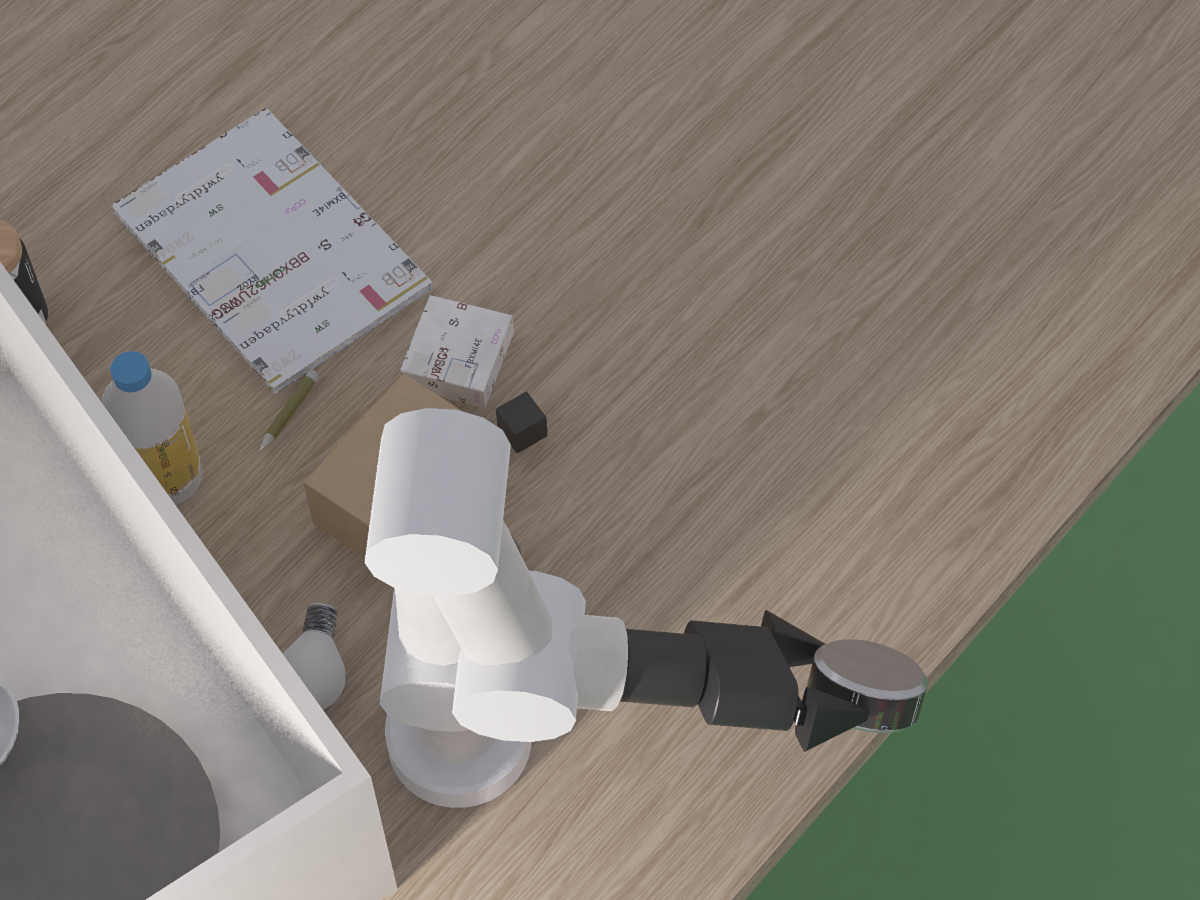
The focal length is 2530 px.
Operator: is the bottle near [154, 423] further away than 1.3 metres from cam
Reply YES or NO.
Robot: YES
Operator: Could you work out the distance between the pen near [290, 407] and the bottle near [154, 423]?
Robot: I get 0.17 metres.
Operator: Is the bulb near [318, 655] nearer than 1 metre to the camera or not? Reply YES or NO.
Robot: NO
Operator: Does the can near [871, 682] appear deeper in the image than the pen near [290, 407]? Reply YES or NO.
Robot: NO
Operator: How far off is the point at [1048, 373] from whoever took this picture?
Robot: Roughly 2.15 metres from the viewpoint.
Operator: Which one's nearer, the point at [18, 318] or the point at [186, 177]?
Robot: The point at [18, 318] is nearer the lens.
